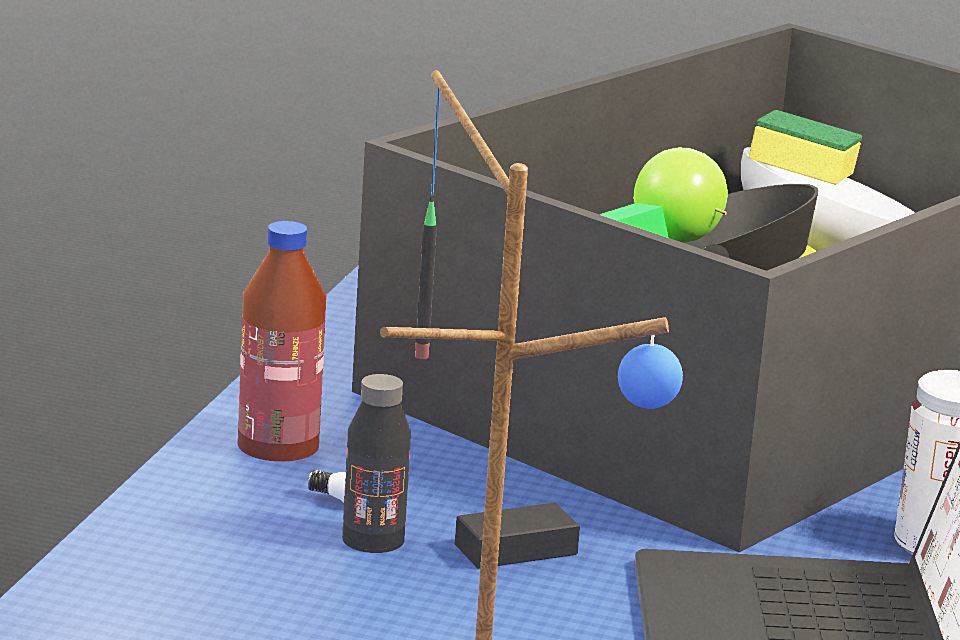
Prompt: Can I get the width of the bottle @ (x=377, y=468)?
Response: 5 centimeters.

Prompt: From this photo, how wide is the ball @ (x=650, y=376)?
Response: 4 centimeters.

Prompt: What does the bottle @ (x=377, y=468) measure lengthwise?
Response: 13 centimeters.

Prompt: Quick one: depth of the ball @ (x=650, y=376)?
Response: 166 centimeters.

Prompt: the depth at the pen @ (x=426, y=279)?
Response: 180 centimeters.

